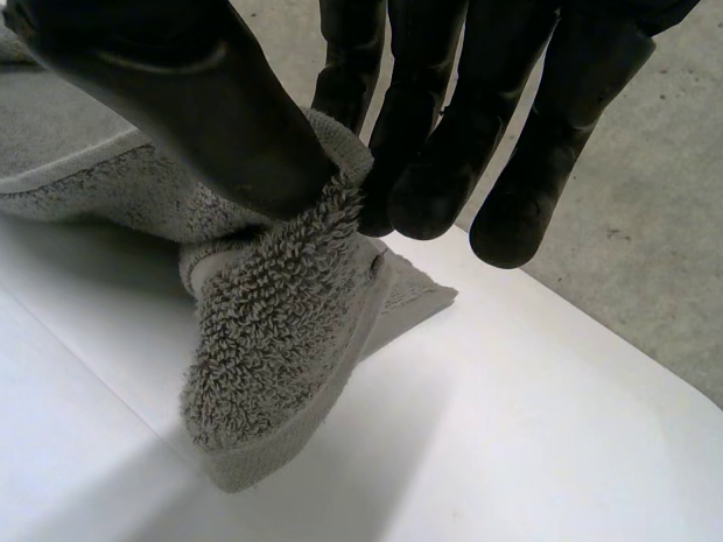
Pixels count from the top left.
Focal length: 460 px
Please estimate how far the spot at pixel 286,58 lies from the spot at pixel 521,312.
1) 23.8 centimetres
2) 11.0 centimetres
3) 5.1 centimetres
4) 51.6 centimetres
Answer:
4) 51.6 centimetres
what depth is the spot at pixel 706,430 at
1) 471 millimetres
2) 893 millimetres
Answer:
1) 471 millimetres
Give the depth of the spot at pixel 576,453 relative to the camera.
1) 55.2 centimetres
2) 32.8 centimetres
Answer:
2) 32.8 centimetres
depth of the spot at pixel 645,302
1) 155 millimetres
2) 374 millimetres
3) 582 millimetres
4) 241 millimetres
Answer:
3) 582 millimetres
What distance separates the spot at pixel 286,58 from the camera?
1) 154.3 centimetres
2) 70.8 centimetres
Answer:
2) 70.8 centimetres
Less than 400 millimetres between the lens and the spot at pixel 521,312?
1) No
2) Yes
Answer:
1) No
